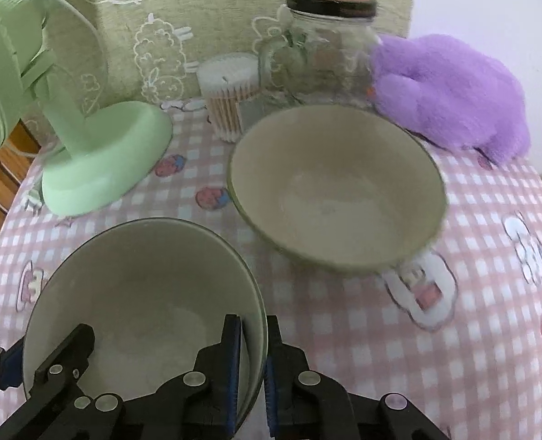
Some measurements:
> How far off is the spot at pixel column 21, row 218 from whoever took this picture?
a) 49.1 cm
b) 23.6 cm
b
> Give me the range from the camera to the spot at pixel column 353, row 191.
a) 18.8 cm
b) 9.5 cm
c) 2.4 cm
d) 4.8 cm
a
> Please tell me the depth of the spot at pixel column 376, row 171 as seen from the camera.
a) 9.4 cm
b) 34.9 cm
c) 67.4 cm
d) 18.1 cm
d
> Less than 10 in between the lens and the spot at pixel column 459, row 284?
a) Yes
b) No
a
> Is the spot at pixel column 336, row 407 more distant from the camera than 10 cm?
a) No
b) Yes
a
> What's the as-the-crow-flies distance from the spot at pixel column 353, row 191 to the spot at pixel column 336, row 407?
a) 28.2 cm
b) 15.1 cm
b
